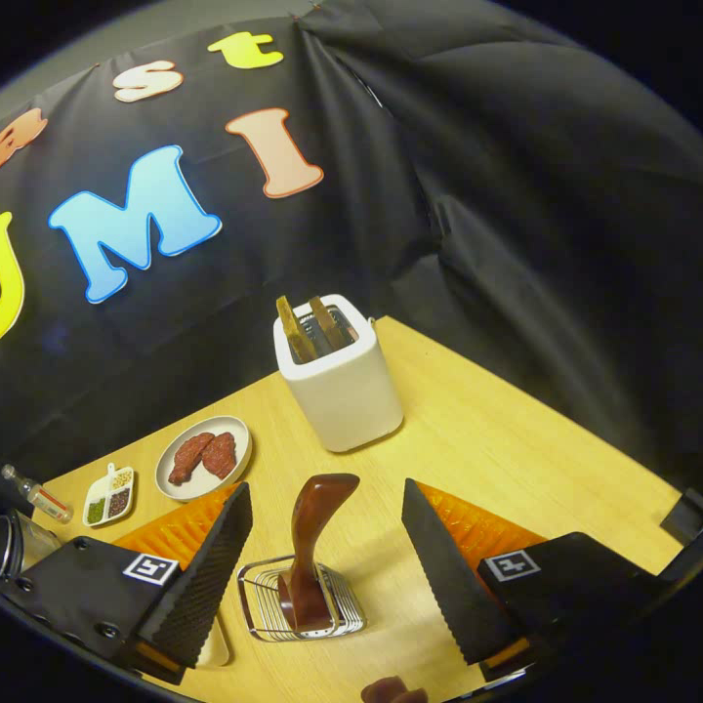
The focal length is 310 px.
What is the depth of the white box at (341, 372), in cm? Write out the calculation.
Physical span ≈ 11.2 cm
Opposite edges: (293, 395), (382, 353)
Apparent span = √((382 − 293)² + (395 − 353)²) = 98 px
Depth = focal length × physical span / apparent span = 310 × 11.2 / 98 = 35.4 cm
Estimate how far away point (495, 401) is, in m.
0.375
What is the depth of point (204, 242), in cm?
63.8
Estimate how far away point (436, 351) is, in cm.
51.8
